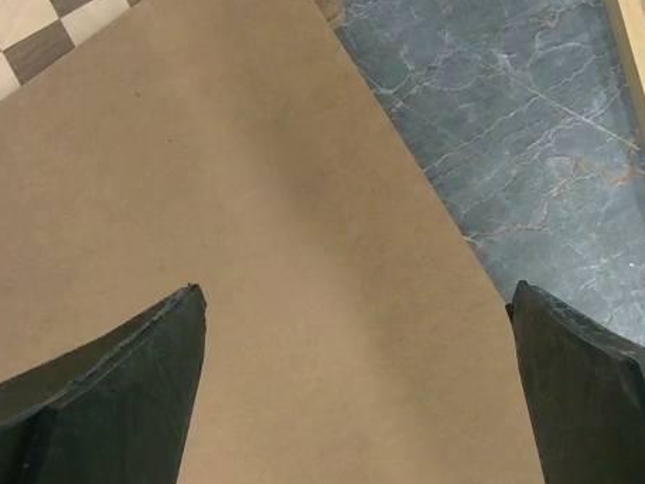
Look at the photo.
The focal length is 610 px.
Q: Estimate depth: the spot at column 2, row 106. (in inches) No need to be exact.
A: Estimated at 11 inches.
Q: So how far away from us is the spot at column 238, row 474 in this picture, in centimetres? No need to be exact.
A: It's 32 centimetres away.
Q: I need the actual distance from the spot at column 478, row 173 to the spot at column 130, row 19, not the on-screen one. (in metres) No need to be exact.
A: ~0.17 metres
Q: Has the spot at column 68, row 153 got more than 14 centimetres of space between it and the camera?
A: yes
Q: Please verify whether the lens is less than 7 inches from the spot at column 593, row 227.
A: no
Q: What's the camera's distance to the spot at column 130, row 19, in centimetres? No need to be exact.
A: About 27 centimetres.
